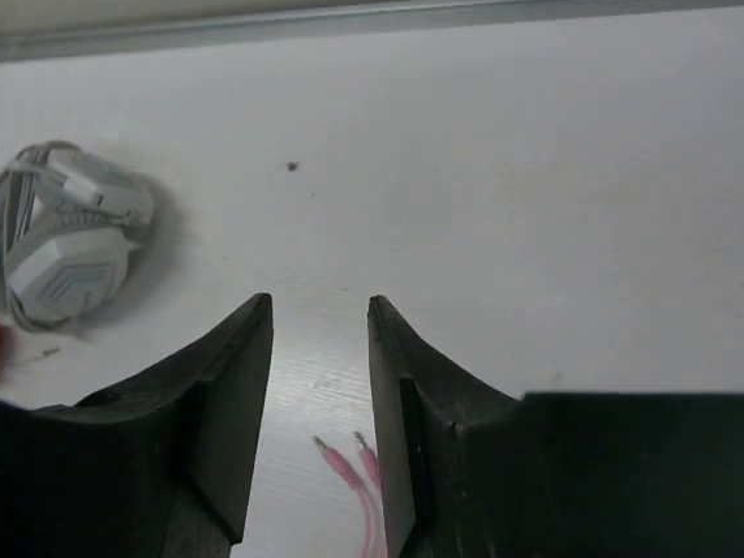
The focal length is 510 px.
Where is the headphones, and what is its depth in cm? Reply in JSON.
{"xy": [47, 270], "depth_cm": 40.1}
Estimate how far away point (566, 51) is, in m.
0.419
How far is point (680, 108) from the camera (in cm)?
37.3
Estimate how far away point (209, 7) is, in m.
0.582
